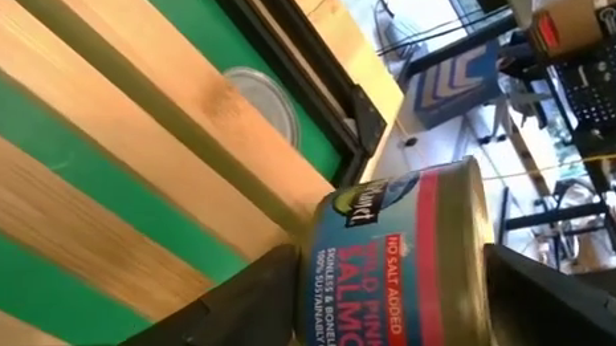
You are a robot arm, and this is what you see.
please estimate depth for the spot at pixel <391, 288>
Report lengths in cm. around 8.6 centimetres
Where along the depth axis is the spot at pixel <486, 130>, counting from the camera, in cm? around 301.1 centimetres
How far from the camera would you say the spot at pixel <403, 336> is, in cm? around 8.3 centimetres
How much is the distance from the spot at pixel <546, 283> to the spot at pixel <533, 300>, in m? around 0.004 metres
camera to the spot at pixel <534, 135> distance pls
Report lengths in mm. around 3019 millimetres
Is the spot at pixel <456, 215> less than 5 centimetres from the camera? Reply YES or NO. NO
